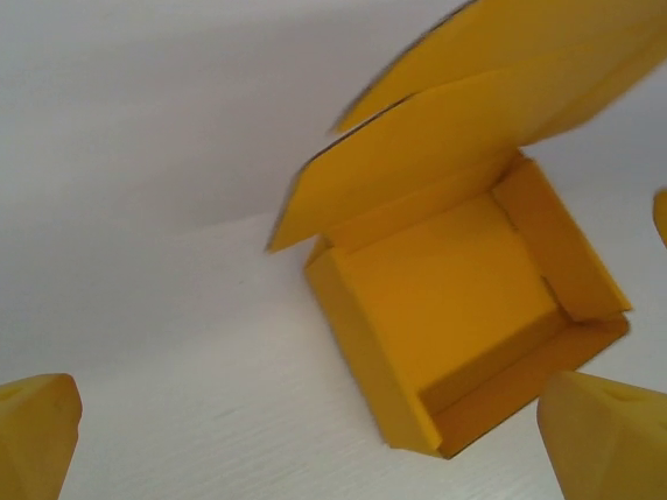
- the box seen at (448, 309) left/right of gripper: Right
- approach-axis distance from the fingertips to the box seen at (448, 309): 15.0 centimeters
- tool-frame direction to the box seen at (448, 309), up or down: Down
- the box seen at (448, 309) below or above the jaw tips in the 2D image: Above
